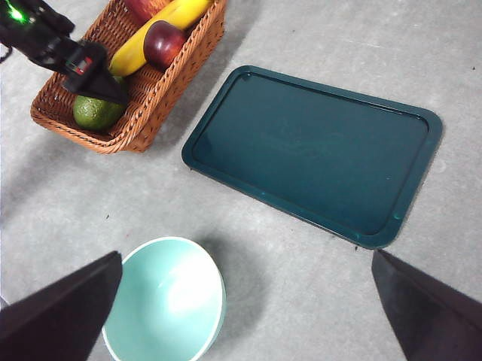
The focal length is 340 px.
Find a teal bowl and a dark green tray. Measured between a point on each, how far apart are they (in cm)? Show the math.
Teal bowl: pixel (162, 301), depth ≈ 36.6 cm
Dark green tray: pixel (316, 150), depth ≈ 38.6 cm
Difference in the image plane ≈ 23.7 cm
Depth difference = 38.6 - 36.6 = 2.0 cm
Distance = sqrt(difference in the image plane^2 + depth difference^2) = sqrt(23.7^2 + 2.0^2) = 23.8 cm
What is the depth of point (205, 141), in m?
0.438
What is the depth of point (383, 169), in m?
0.354
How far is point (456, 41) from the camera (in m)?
0.396
